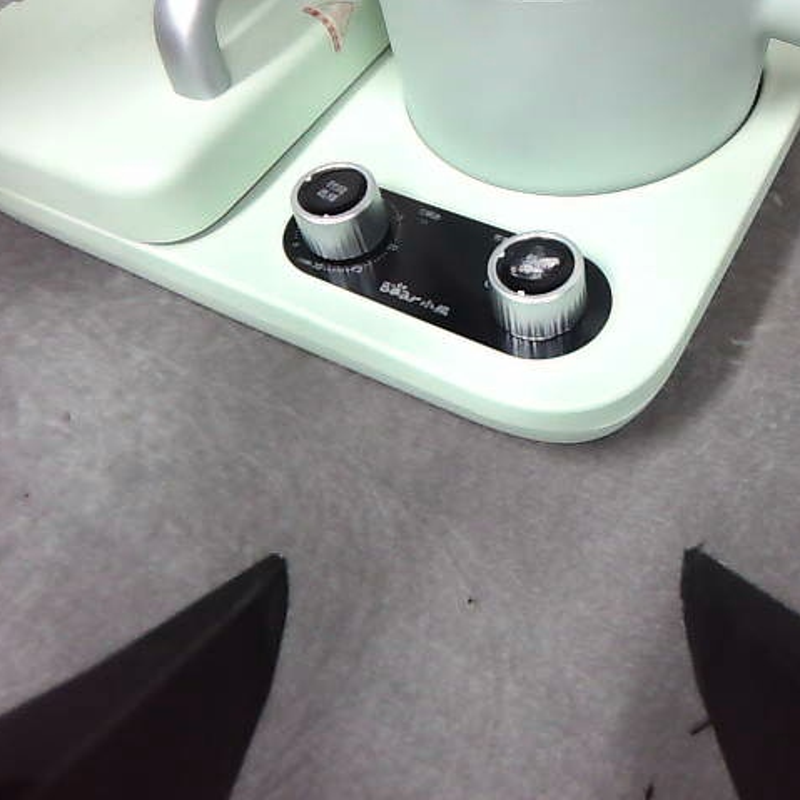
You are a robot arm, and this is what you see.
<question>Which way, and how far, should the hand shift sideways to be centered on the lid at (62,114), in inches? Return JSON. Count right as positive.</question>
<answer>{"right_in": -6.7}</answer>
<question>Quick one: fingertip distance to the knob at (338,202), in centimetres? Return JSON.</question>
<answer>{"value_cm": 19.5}</answer>
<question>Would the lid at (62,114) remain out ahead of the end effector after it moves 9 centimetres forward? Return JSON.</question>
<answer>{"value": true}</answer>
